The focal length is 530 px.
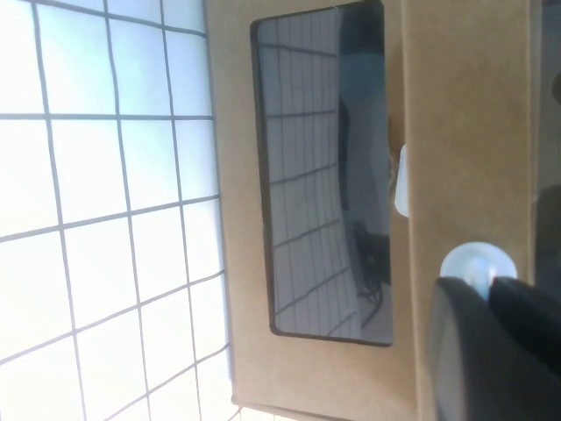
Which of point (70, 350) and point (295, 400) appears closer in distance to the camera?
point (70, 350)

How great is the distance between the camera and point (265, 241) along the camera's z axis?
13.14 inches

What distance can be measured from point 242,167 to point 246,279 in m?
0.07

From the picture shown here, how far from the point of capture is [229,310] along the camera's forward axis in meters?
0.36

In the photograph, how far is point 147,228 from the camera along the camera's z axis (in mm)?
303

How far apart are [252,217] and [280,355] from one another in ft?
0.30

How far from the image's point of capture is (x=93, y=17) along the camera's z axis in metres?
0.27

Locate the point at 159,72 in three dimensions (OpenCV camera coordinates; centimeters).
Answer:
(-6.6, -8.4, 31.1)

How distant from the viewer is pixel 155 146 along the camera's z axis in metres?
0.31

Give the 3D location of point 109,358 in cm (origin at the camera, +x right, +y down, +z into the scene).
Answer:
(-8.6, 7.5, 27.9)

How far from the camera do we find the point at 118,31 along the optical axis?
284 mm

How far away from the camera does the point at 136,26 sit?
11.61 inches

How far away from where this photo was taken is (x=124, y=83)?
28.8cm

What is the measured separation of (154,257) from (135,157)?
0.193 feet

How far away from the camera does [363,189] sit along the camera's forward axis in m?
0.30

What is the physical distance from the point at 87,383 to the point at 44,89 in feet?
0.47

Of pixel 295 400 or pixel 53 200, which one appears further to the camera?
pixel 295 400

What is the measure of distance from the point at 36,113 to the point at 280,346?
196 millimetres

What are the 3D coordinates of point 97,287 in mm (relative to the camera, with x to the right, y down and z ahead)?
(-90, 36, 273)

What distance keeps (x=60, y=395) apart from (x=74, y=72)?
0.16m
